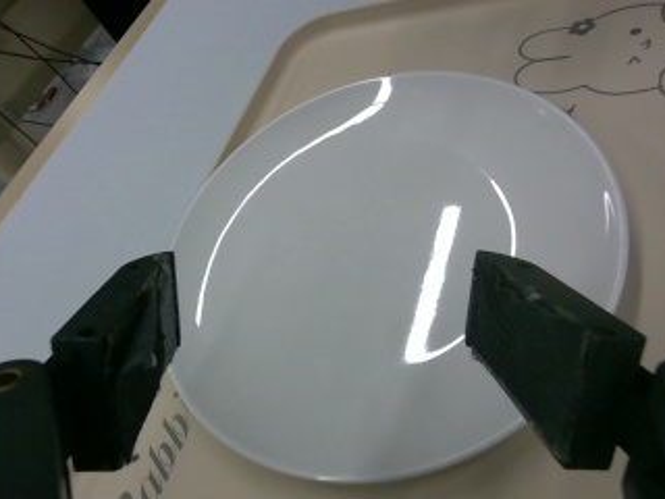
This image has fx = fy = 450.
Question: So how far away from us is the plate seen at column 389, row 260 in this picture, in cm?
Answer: Roughly 20.5 centimetres.

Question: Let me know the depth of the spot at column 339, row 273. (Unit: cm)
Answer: The spot at column 339, row 273 sits about 21.1 centimetres away.

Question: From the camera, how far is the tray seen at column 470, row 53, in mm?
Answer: Around 263 millimetres.

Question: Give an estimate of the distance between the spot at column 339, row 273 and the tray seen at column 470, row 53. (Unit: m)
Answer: Somewhere around 0.152 metres.

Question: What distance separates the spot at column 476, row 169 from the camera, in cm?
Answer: Approximately 21.6 centimetres.

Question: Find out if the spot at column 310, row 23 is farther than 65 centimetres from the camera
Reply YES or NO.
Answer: NO.

